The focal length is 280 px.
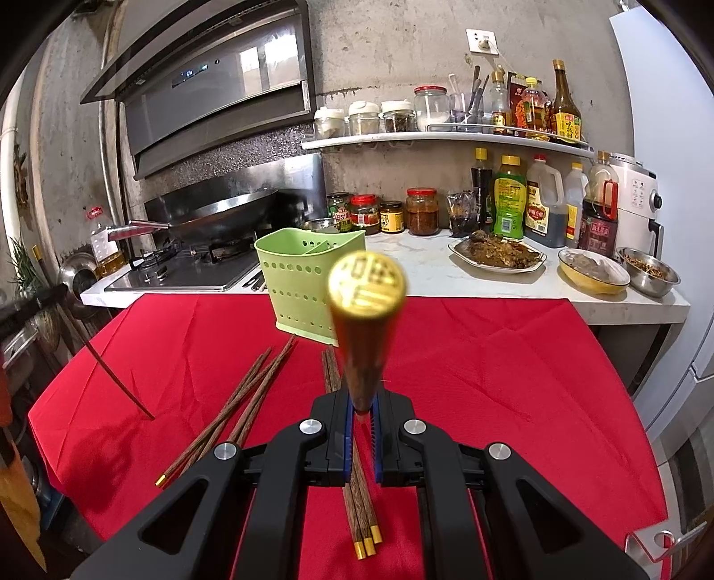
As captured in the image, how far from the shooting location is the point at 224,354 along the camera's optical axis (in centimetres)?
36.4

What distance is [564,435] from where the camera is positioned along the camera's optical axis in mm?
194

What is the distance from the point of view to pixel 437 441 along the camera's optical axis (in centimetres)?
7.0

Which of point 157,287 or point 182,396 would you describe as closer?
point 182,396

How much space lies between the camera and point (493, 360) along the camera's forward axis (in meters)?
0.306

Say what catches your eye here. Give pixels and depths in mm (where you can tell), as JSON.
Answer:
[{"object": "green perforated utensil holder", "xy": [308, 286], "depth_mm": 335}, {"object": "gold-capped chopstick", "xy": [367, 321]}]

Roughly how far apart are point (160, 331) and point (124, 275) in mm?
661

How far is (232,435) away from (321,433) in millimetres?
226

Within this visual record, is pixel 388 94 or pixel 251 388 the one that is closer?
pixel 251 388

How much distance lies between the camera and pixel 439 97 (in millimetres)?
532

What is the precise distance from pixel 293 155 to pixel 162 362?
0.718 metres

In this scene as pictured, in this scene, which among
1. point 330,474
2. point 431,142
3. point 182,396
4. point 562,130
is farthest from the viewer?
point 431,142

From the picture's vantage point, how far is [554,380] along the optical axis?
0.842ft

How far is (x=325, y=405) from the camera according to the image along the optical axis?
3.60 inches

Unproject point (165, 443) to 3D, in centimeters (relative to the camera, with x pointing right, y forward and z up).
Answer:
(-22.3, 22.6, -16.0)

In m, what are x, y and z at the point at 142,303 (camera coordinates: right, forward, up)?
(-0.570, 0.553, 0.003)

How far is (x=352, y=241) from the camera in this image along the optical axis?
1.032 feet

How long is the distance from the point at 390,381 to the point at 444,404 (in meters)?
0.067
